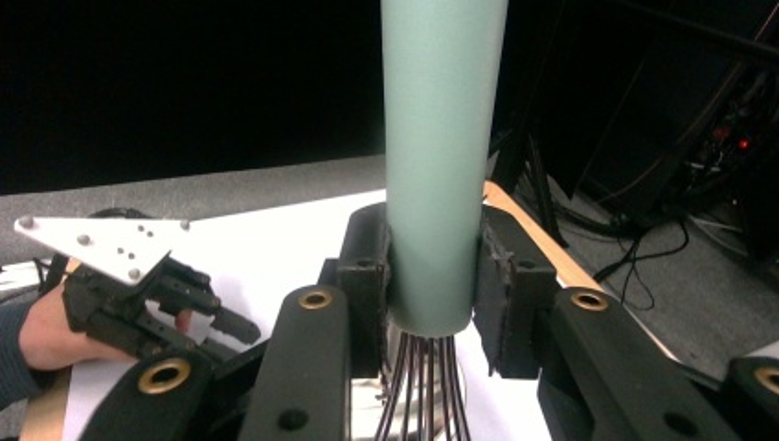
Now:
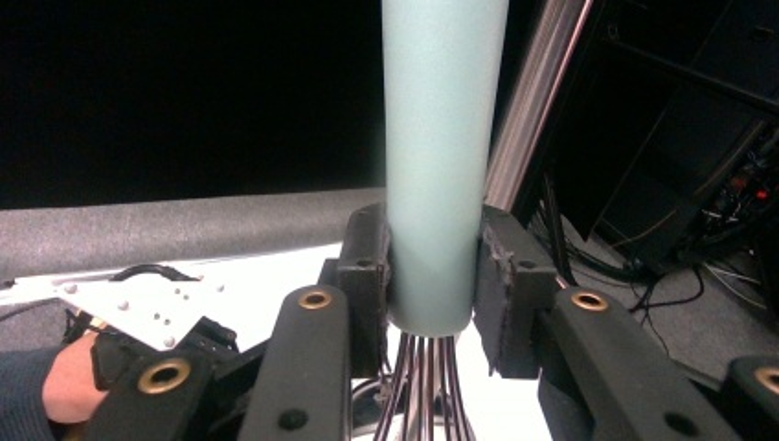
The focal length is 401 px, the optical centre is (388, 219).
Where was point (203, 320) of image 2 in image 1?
[173, 262]
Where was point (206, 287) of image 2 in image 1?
[171, 224]
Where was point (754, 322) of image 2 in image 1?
[736, 268]
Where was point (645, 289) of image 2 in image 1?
[632, 243]
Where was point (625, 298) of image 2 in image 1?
[612, 253]
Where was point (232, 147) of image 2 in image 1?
[212, 123]
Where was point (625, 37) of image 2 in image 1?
out of view
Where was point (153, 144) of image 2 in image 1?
[130, 123]
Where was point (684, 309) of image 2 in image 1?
[669, 260]
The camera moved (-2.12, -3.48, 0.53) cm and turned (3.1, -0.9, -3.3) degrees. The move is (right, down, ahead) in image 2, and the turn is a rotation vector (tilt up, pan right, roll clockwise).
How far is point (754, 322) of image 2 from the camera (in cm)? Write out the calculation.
Same point in image 1: (736, 268)
Lens distortion: small
Corrected for the turn = (736, 268) rotated by (-3.1, 0.9, 3.3) degrees = (746, 312)
Shift in y = 312 - 322 = -10 px
Pixels from centre = 312 - 219 = 93 px
Depth = (focal length * move down - pixels from centre * move ahead) / shift = (401 * (-3.48) - 93 * 0.53) / (-10) = (-1395.48 - 49.29) / (-10) = -1444.77 / (-10) = 144.5 cm
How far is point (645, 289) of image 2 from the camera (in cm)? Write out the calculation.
Same point in image 1: (632, 243)
Lens distortion: small
Corrected for the turn = (632, 243) rotated by (-3.1, 0.9, 3.3) degrees = (640, 280)
Shift in y = 280 - 289 = -9 px, too small to triangulate
Estimated depth ≈ 151.4 cm
